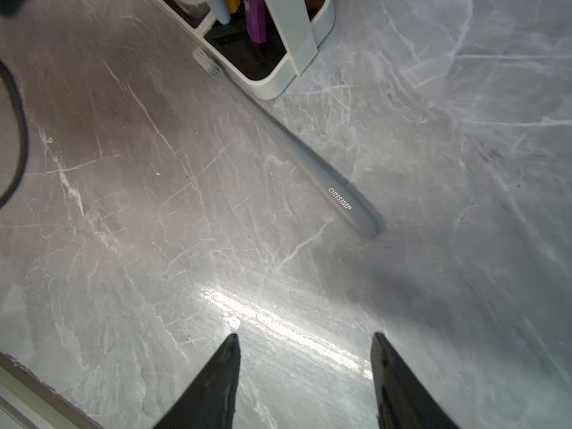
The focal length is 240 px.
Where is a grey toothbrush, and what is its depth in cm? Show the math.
Location: (304, 156)
Edges: (195, 48), (376, 235)
Size in pixels = √((376 − 195)² + (235 − 48)²) = 260 px
True size ≈ 18.5 cm
Depth = focal length × true size / size in pixels = 240 × 18.5 / 260 = 17.1 cm
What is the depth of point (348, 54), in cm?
16.9
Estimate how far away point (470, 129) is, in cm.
14.8
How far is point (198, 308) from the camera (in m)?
0.185
